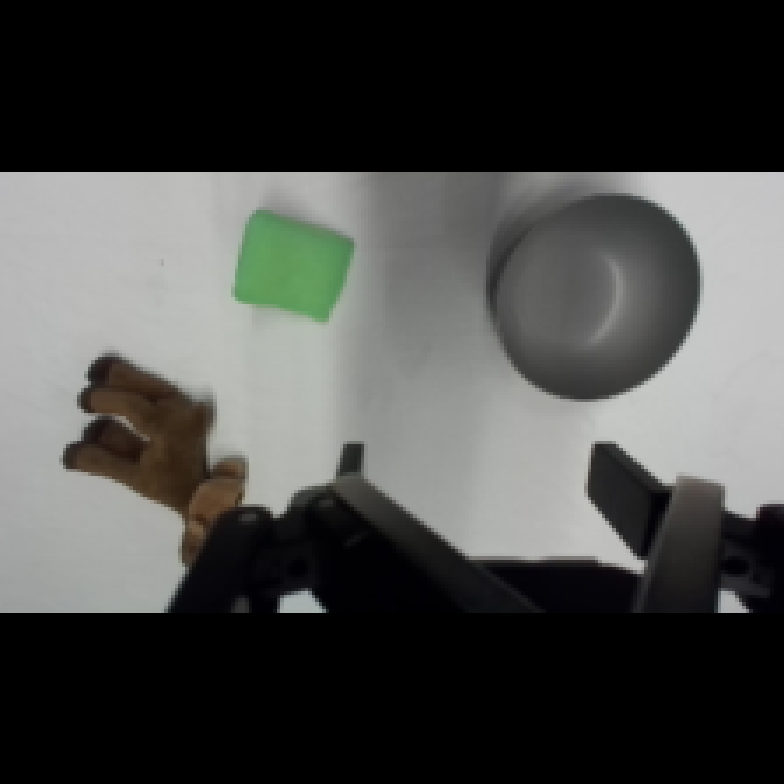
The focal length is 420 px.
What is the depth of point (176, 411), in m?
0.413
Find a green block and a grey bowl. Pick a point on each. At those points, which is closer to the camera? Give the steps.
Green block: pixel (288, 264), depth: about 37.0 cm
Grey bowl: pixel (603, 292), depth: about 41.7 cm
Depths: 37.0 < 41.7
Closer: green block
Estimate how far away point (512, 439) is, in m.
0.467
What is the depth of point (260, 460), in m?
0.470
